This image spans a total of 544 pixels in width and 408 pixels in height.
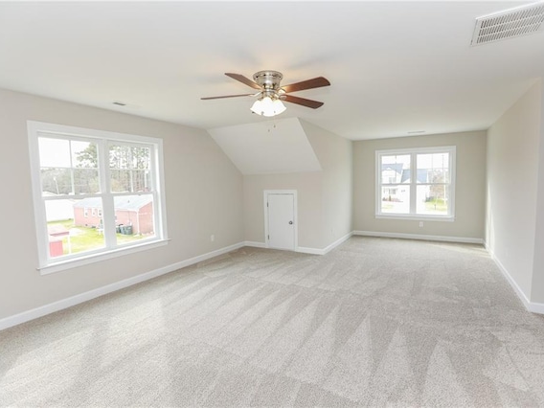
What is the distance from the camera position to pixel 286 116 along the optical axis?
14.1 ft

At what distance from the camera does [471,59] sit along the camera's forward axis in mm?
2400

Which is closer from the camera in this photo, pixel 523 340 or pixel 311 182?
pixel 523 340

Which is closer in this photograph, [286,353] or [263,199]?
[286,353]

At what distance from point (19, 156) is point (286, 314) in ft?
11.2

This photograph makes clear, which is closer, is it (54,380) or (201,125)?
(54,380)

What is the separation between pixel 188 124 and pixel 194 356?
146 inches

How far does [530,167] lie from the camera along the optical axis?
3.18 meters

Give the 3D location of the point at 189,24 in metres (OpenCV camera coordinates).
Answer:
(-0.54, -1.17, 1.81)

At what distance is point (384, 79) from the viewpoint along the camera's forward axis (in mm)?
2835

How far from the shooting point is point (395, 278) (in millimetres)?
4196

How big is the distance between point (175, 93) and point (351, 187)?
5391 mm

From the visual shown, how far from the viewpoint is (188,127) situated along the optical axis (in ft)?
16.4

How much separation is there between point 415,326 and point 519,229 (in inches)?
80.4

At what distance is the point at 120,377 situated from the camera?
2.18 m

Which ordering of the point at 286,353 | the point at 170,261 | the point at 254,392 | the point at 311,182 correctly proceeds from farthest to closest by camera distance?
the point at 311,182, the point at 170,261, the point at 286,353, the point at 254,392

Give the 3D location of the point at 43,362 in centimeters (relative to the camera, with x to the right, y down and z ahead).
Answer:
(-196, 136, 240)

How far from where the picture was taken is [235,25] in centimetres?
183

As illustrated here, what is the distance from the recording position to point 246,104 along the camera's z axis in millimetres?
3595

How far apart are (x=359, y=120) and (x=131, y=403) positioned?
4.62m

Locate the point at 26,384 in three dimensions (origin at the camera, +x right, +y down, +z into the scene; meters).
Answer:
(-1.88, 1.38, 2.14)

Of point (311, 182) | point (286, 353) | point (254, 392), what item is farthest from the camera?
point (311, 182)

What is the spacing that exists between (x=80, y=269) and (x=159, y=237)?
1255 millimetres
